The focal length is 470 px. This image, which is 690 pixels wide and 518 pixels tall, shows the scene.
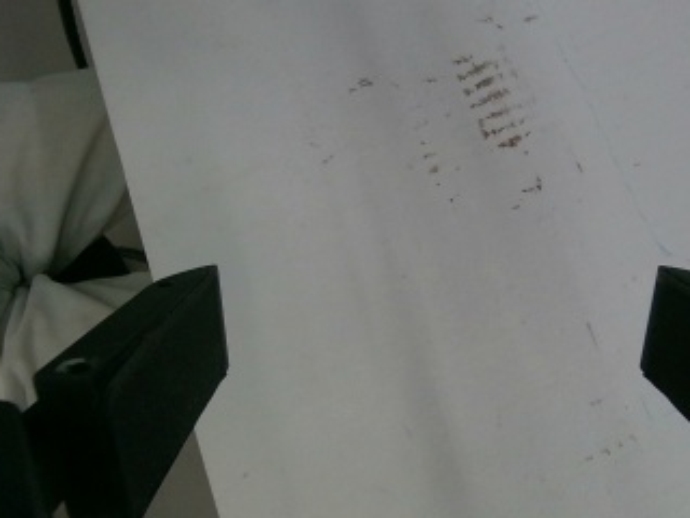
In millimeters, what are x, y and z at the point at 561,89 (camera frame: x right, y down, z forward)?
(145, -114, 300)

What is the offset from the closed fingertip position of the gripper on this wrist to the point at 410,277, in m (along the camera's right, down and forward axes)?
(0.021, 0.005, 0.171)

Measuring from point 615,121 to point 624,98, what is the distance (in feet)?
0.062

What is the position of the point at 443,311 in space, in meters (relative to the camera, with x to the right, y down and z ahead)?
(0.059, 0.032, 0.277)

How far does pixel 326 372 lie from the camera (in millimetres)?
275

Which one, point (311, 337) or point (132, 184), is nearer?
point (311, 337)

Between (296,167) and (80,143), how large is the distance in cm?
28.2

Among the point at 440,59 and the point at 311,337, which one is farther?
the point at 440,59

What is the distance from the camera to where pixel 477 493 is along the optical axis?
0.257 meters

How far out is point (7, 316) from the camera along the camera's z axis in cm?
42.4

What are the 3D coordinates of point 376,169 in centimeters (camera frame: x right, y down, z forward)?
(2.0, -5.7, 29.7)

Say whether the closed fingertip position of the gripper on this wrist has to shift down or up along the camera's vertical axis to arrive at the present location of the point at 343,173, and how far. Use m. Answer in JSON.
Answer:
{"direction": "up", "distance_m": 0.060}

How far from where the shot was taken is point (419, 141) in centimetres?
29.8

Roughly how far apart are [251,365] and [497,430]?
5.79 inches

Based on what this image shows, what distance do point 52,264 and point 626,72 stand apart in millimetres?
548

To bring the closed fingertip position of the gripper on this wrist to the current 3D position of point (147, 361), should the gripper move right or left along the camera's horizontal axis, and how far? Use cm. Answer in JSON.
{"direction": "left", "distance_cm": 4.8}

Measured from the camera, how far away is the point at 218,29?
322mm

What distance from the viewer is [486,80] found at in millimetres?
304

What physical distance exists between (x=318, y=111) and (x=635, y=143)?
0.687 ft

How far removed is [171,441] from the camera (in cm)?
7.7

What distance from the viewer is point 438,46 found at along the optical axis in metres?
0.311

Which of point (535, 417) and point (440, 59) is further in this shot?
point (440, 59)

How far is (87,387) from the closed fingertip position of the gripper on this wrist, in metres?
0.072

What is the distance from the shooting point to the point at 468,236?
11.22 inches

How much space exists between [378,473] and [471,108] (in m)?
0.232
